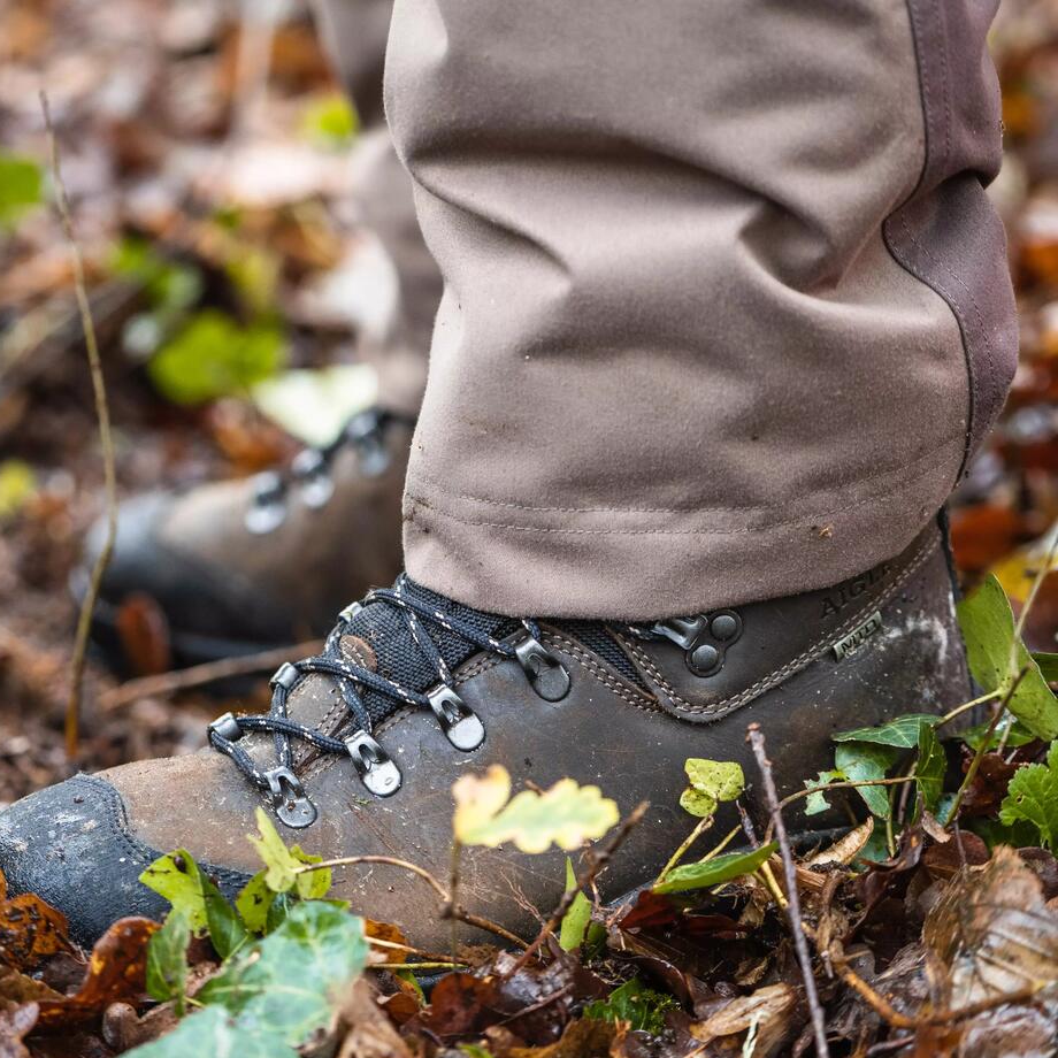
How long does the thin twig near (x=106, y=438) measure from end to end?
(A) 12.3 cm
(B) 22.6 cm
(B) 22.6 cm
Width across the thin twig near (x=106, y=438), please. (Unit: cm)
0.3 cm
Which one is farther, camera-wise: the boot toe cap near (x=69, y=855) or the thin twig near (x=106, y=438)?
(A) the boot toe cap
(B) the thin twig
(B) the thin twig
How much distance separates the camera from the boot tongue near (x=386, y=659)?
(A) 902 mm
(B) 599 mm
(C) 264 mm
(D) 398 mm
(B) 599 mm
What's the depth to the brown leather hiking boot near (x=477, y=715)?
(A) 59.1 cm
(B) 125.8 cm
(A) 59.1 cm
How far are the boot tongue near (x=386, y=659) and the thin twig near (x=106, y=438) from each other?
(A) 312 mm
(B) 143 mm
(B) 143 mm
